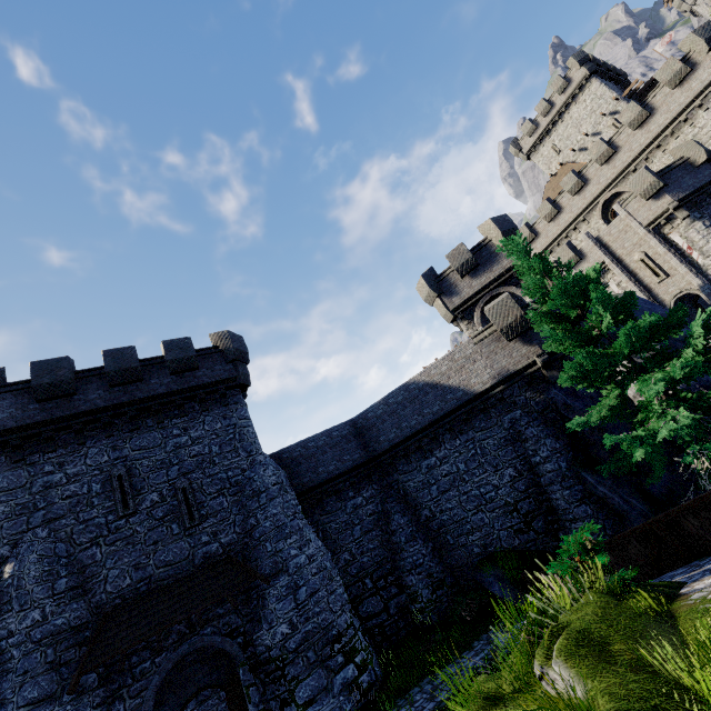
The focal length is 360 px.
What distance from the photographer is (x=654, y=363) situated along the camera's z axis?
10102 millimetres

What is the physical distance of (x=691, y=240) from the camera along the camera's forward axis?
24672 millimetres

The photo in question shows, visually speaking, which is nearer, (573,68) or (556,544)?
(556,544)

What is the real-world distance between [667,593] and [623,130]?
36805 mm

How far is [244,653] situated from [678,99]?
142 feet

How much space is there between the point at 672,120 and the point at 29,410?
44164 millimetres

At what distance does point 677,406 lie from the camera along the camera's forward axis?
10.0m

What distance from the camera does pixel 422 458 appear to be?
19.1m

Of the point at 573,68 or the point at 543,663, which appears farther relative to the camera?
the point at 573,68

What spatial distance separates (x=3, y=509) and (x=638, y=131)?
150ft

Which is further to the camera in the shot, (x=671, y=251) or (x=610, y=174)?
(x=610, y=174)

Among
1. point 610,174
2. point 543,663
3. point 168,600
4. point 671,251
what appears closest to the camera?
point 543,663

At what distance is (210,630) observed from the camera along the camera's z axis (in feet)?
43.9

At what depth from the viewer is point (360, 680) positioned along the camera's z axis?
13109 millimetres

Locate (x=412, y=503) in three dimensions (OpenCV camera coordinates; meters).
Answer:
(3.09, 8.01, 19.20)

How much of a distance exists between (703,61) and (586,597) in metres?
37.4

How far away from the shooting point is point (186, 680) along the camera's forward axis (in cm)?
1314

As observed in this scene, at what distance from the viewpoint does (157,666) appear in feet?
40.6

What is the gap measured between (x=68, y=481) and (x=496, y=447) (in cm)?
1858

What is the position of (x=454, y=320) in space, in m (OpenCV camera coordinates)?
(6.54, -2.30, 23.39)

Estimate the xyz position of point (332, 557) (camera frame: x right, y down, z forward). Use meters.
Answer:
(-1.16, 10.30, 18.16)

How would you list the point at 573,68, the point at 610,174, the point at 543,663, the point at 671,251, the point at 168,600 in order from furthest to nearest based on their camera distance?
the point at 573,68
the point at 610,174
the point at 671,251
the point at 168,600
the point at 543,663

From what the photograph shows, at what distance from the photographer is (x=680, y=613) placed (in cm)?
505
